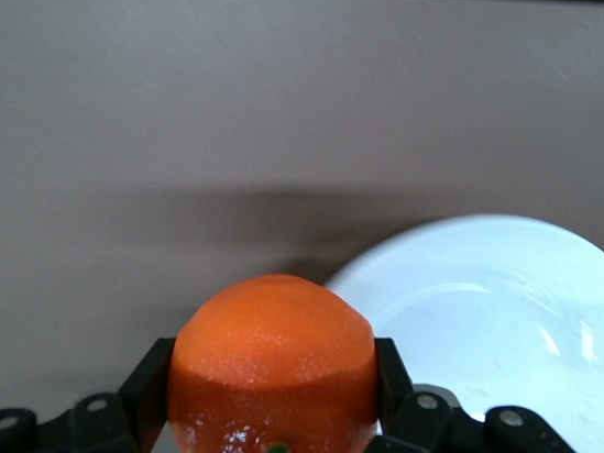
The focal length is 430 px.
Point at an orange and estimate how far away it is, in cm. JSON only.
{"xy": [272, 365], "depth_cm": 12.2}
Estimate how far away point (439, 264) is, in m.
0.23
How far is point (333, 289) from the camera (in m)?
0.22
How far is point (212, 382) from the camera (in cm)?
12.2
